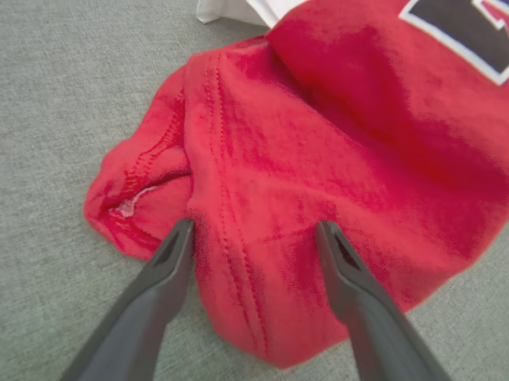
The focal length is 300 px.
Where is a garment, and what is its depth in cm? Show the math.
Location: (338, 121)
Opposite edges: (232, 45), (480, 255)
Size in pixels = sqrt((480 - 232)^2 + (255 - 45)^2) = 325 px
Real size: about 13.2 cm
Distance = focal length * real size / size in pixels = 300 * 13.2 / 325 = 12.2 cm
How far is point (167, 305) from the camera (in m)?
0.078
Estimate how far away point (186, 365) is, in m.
0.100
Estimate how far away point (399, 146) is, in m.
0.110
